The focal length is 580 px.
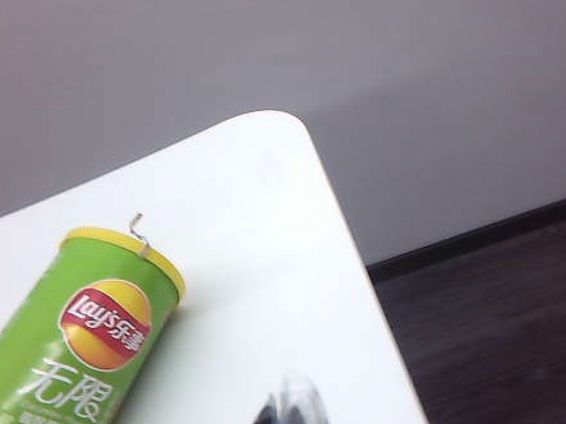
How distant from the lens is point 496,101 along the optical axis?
0.937 m

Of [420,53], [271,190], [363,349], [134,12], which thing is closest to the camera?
[363,349]

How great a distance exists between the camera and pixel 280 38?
789mm

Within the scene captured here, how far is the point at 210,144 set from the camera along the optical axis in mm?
465

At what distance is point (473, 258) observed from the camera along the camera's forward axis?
46.57 inches

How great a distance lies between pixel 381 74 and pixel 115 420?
0.670 meters

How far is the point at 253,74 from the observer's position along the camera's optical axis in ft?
2.689

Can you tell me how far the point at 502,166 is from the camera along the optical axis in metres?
1.046

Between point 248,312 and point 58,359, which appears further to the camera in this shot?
point 248,312

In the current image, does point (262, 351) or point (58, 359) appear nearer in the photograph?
point (58, 359)

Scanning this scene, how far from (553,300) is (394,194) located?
0.371 metres

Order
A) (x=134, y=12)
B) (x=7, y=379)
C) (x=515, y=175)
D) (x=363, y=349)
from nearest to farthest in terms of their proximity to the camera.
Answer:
1. (x=7, y=379)
2. (x=363, y=349)
3. (x=134, y=12)
4. (x=515, y=175)

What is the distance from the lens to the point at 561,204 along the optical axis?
45.27 inches

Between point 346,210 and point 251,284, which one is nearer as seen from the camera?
point 251,284

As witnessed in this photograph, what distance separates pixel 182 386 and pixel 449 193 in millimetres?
843

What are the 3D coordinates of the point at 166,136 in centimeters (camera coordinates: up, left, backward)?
(11.2, 17.0, -86.5)

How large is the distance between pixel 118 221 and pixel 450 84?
2.090ft

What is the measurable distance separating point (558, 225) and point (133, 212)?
1017 mm

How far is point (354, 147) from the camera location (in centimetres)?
94.6

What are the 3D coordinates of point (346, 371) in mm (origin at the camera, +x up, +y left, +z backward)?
(-81, -33, -296)

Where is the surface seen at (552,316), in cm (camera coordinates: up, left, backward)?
(-19.4, -50.0, -105.6)

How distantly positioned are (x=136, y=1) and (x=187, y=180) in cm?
38.2

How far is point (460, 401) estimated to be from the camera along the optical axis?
3.280 feet
